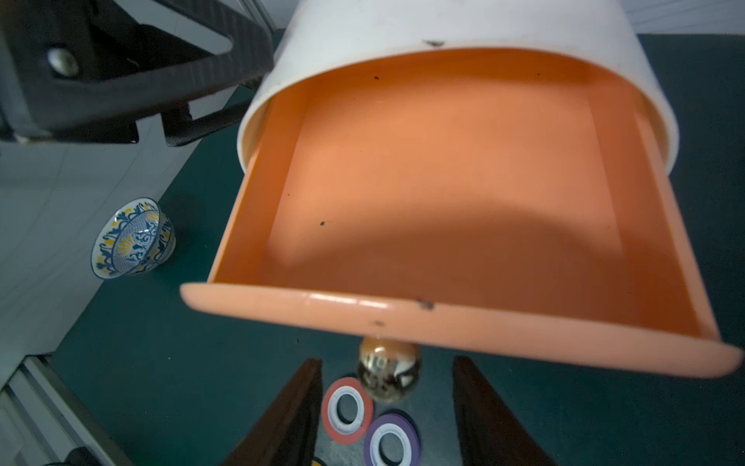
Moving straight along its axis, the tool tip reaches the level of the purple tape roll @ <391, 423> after 9.1 centimeters.
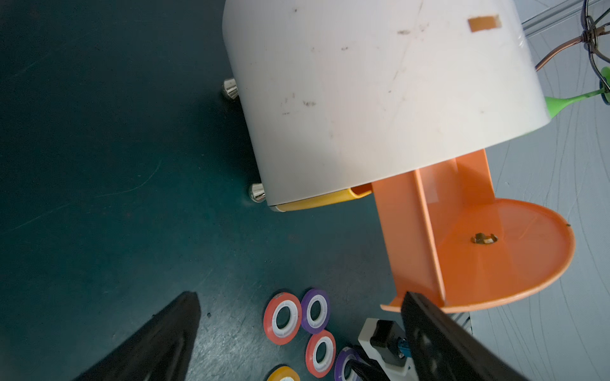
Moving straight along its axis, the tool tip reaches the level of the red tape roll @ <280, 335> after 9.4 centimeters.
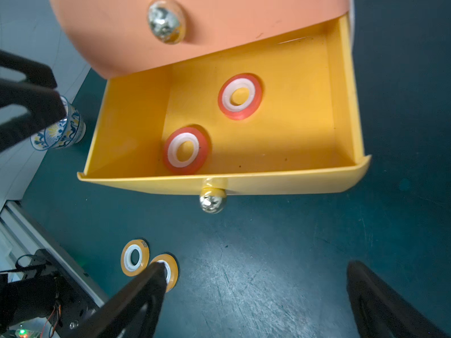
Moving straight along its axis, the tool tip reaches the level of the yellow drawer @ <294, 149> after 12.1 centimeters.
